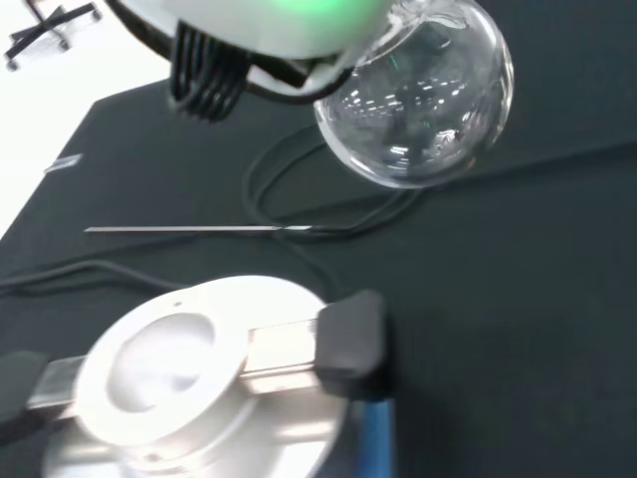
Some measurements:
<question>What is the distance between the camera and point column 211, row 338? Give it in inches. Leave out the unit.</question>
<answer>10.1</answer>
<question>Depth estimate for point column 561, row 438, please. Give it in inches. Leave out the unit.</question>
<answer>11.7</answer>
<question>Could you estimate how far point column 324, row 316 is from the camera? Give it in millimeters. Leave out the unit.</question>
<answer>241</answer>
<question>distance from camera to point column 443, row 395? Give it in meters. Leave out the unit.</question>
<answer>0.335</answer>
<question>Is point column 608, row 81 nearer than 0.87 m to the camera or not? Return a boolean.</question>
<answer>true</answer>
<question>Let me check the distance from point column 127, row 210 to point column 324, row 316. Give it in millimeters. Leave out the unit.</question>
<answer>393</answer>
